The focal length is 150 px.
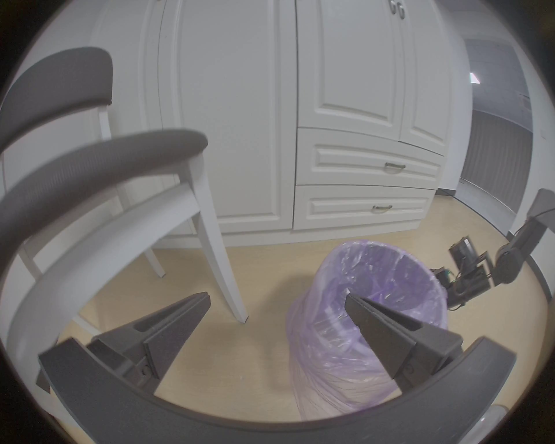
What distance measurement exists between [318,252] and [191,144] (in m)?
0.572

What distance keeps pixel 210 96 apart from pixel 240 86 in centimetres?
8.5

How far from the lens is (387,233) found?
2.237 ft

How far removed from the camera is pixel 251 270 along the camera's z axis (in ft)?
1.706

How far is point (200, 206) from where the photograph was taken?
0.550 ft

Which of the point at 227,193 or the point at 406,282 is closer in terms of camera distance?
the point at 406,282

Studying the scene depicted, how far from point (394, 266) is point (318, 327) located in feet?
0.694

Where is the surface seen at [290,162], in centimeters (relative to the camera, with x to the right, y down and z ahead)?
(4.3, -18.5, 44.2)

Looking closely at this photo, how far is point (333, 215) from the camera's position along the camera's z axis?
573 mm

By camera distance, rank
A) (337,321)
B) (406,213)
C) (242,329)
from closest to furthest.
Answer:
(337,321) < (242,329) < (406,213)

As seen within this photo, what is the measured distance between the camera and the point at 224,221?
0.538 m

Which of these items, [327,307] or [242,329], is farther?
[242,329]

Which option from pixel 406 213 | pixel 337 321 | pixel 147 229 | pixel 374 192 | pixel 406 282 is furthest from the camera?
pixel 406 213

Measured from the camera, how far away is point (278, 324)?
1.182 feet

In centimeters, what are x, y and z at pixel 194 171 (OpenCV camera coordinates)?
(-9.0, -5.6, 14.5)

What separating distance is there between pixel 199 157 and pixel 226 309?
1.361ft

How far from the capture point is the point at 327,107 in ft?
1.174

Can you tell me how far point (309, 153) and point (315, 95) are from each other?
17.6 cm

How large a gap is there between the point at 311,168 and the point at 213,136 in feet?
1.031

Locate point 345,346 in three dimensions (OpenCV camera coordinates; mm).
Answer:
(81, 147, 135)

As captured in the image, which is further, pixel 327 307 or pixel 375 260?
pixel 375 260

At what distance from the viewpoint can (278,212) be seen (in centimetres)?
54.0

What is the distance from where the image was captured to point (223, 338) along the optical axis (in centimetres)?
31.8
